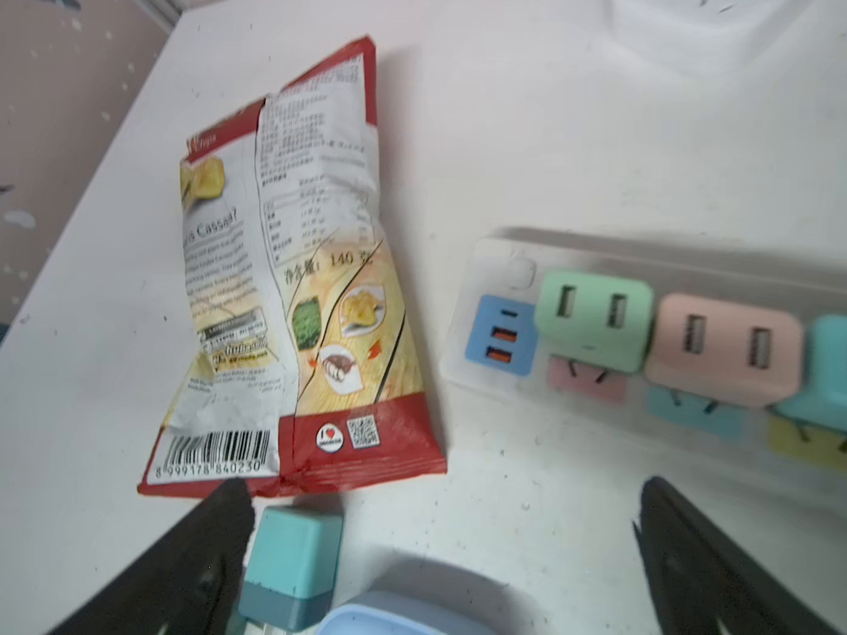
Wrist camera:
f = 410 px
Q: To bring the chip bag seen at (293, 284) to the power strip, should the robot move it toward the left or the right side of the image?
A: Right
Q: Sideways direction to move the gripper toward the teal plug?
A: Left
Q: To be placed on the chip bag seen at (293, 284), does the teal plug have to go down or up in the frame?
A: Up
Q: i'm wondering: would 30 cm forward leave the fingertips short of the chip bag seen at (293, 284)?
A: No
